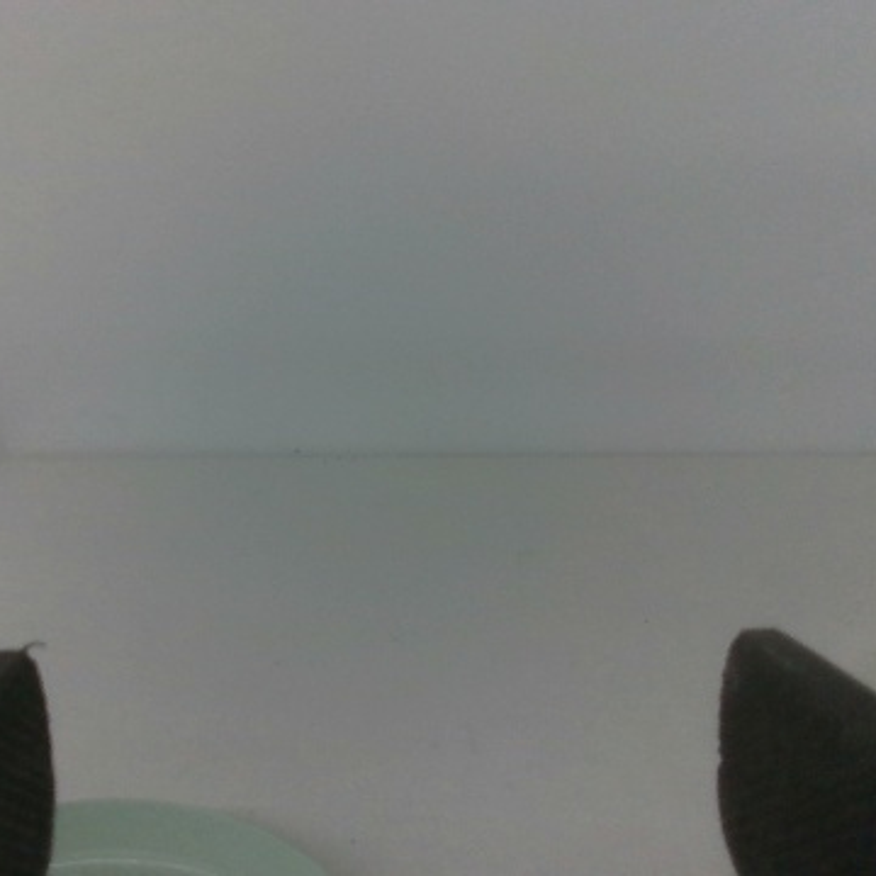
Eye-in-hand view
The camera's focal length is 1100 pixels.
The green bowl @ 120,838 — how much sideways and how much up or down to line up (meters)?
Just 0.080m to the left and 0.186m down.
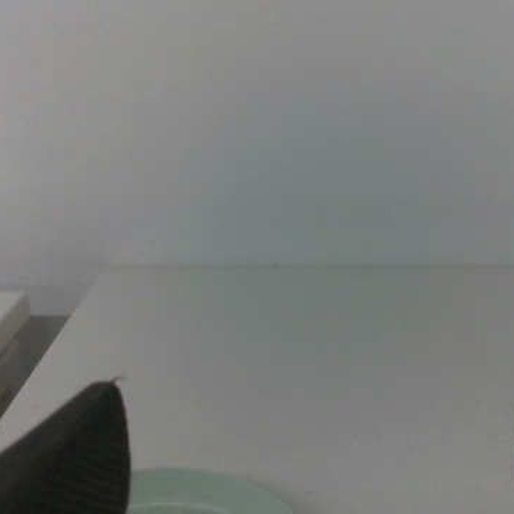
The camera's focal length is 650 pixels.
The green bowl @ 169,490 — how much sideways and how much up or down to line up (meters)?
Just 0.081m to the left and 0.186m down.
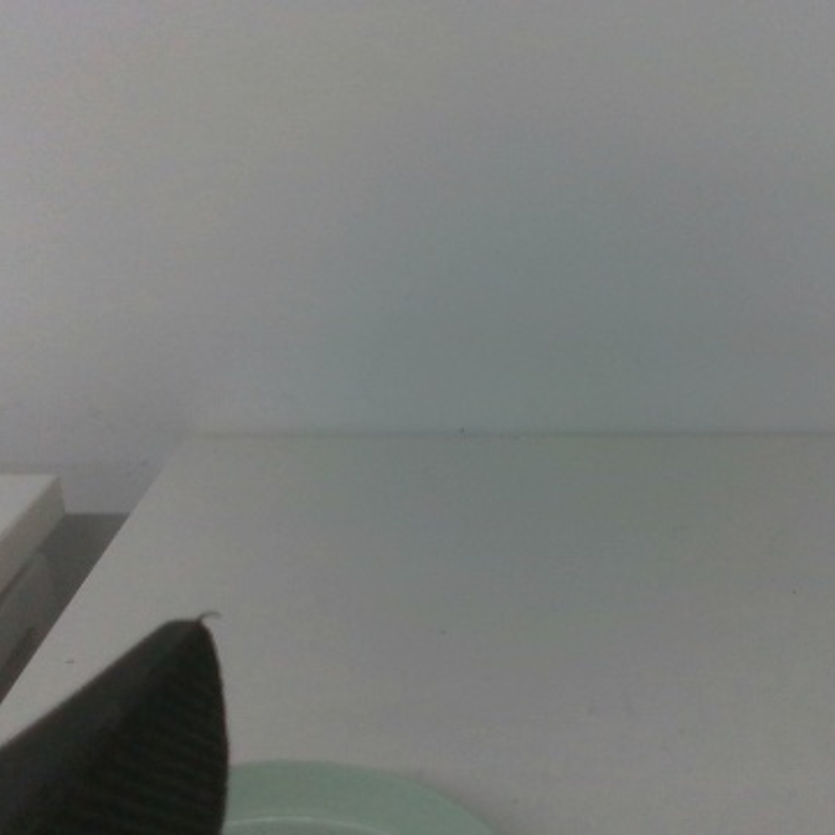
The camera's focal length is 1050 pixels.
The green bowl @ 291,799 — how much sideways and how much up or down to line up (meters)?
Just 0.081m to the left and 0.186m down.
